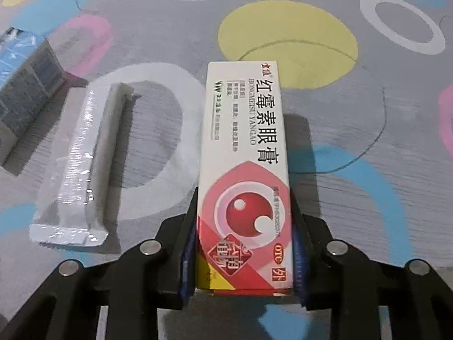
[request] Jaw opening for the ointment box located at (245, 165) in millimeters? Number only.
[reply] 32
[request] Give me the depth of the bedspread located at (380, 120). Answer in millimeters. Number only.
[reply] 167
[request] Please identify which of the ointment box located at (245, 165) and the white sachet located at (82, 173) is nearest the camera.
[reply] ointment box
